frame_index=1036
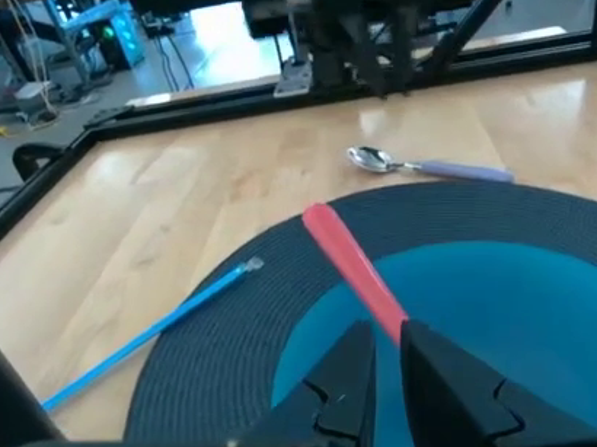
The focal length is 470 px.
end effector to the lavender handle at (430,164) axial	357 mm.
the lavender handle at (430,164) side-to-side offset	Right: 76 mm.
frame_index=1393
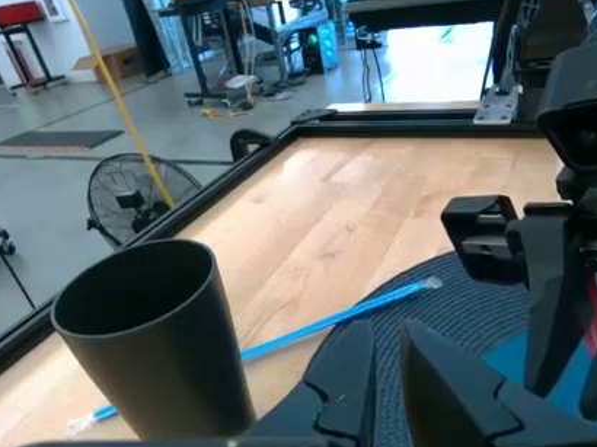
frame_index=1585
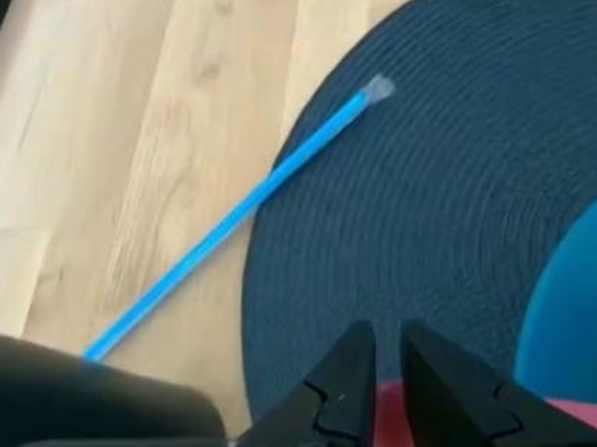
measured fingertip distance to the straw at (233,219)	151 mm.
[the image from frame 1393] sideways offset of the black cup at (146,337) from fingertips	Left: 90 mm.
